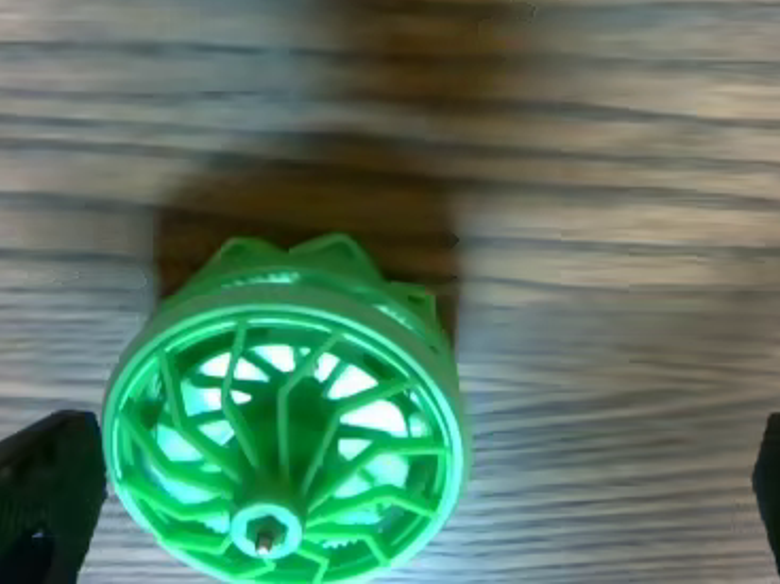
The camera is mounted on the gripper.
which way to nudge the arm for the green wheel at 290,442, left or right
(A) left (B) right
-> A
